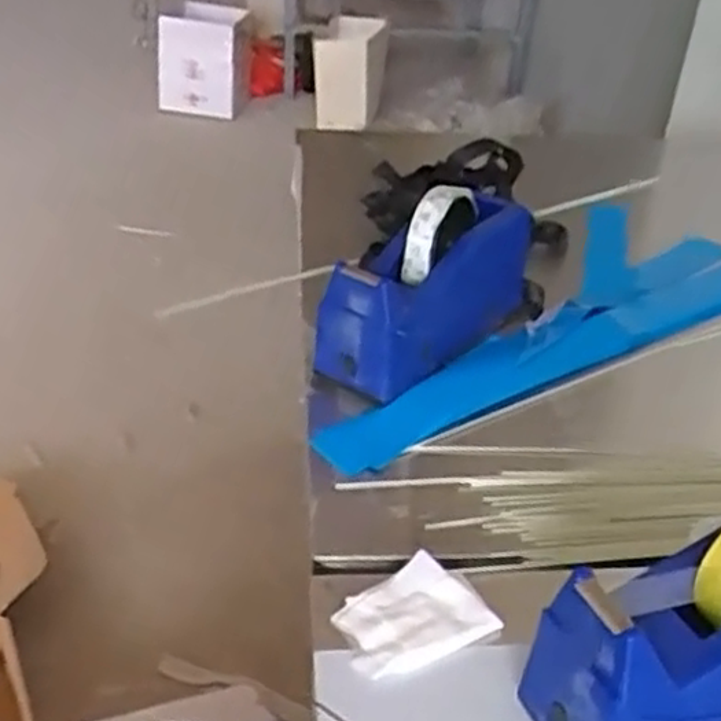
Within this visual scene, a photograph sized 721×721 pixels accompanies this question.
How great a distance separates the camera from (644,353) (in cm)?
74.8

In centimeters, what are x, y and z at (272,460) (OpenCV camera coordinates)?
(-13.4, 15.3, 141.0)

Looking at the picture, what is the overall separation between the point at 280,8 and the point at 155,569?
6.364 ft

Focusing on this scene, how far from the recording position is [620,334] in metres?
0.767

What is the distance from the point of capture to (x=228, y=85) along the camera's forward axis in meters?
2.688

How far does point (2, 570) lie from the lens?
105.5cm

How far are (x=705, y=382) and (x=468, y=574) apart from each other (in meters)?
0.299

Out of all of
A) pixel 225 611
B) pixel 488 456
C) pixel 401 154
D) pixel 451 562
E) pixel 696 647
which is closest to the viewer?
pixel 696 647

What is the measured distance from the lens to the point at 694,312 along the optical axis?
82.1 centimetres

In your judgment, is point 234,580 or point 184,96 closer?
point 234,580

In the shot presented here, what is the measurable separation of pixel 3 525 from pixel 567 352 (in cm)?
72.9

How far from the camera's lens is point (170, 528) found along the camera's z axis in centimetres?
138.6

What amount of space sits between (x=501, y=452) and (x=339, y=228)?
2.602ft

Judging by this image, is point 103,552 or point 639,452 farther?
point 103,552

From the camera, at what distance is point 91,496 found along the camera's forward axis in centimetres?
140.7

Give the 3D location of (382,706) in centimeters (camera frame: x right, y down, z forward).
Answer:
(1.1, 17.5, 46.3)

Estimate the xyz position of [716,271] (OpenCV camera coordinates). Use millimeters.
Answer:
(335, -84, 880)

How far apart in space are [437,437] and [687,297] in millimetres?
319

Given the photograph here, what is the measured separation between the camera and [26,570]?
104.4 cm

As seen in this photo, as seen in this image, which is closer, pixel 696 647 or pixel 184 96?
pixel 696 647

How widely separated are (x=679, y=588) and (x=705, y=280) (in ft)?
1.649

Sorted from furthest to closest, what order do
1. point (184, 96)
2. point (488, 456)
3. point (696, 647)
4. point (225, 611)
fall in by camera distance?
point (184, 96), point (225, 611), point (488, 456), point (696, 647)

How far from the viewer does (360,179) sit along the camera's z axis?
49.24 inches
